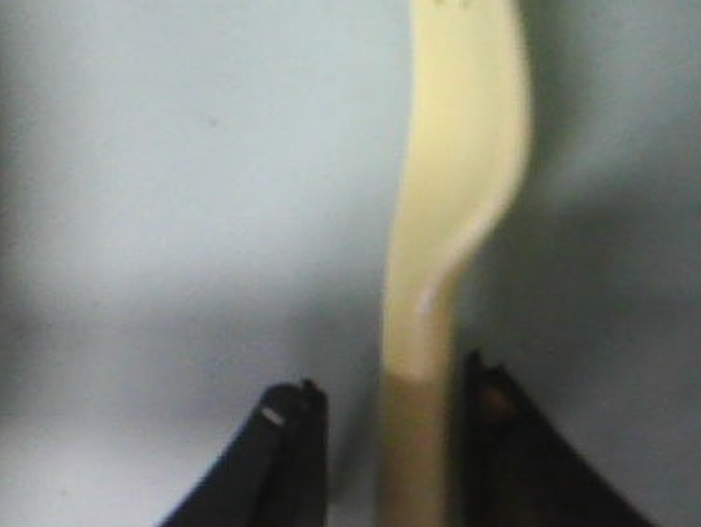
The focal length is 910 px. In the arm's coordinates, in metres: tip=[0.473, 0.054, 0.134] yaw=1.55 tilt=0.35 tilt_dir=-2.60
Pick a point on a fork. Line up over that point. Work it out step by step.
Fork: pixel (467, 127)
Going straight down, the gripper lands at: (396, 449)
Offset right in the image: about 0.009 m
Offset up in the image: about 0.040 m
Image right, in the arm's axes = (cos(yaw), sin(yaw)) = (cos(1.55), sin(1.55)) = (0.021, 1.000)
Image up, in the arm's axes = (-sin(yaw), cos(yaw)) = (-1.000, 0.021)
Move = offset right * image right + offset up * image up = 0.009 * (0.021, 1.000) + 0.040 * (-1.000, 0.021) = (-0.040, 0.010) m
Target = tip + move = (0.473, 0.054) + (-0.040, 0.010) = (0.433, 0.064) m
Distance to move = sqrt((-0.040)^2 + 0.010^2) = 0.041 m
Lined up already (within 0.02 m)? 0.041 >= 0.02, so no
